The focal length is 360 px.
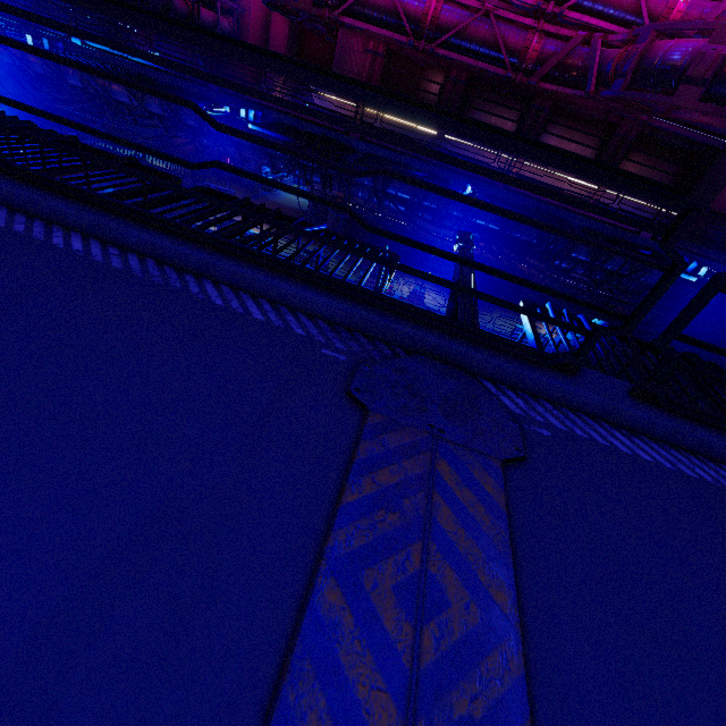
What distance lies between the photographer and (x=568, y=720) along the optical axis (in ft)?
3.84

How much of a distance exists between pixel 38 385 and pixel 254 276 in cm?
144

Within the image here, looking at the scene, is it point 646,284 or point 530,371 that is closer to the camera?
point 530,371

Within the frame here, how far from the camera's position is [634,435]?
258cm

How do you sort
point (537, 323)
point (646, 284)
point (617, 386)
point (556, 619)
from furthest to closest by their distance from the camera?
point (537, 323) → point (646, 284) → point (617, 386) → point (556, 619)

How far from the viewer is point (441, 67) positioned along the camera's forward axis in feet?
68.7

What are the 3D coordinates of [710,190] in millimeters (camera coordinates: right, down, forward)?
(18632, -9271, 19453)

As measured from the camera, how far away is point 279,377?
6.80 ft

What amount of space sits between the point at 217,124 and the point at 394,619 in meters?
2.83

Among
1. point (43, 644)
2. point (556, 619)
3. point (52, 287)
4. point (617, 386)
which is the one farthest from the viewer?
point (617, 386)

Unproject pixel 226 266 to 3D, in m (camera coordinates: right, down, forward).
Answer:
(-1.01, -0.71, 2.67)

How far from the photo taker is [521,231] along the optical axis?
1384 centimetres

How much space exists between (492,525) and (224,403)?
4.59 ft

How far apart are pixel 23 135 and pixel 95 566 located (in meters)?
3.20

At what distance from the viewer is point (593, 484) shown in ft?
6.77

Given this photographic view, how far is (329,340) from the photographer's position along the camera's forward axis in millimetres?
2488

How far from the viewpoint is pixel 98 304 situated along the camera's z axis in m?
2.15

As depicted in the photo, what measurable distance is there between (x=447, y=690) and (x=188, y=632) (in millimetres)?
813

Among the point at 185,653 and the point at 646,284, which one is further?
the point at 646,284

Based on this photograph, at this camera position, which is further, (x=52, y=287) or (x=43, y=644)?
(x=52, y=287)

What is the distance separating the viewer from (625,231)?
12164 millimetres

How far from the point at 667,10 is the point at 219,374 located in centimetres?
2491

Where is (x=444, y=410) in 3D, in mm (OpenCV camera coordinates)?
(487, 283, 2182)
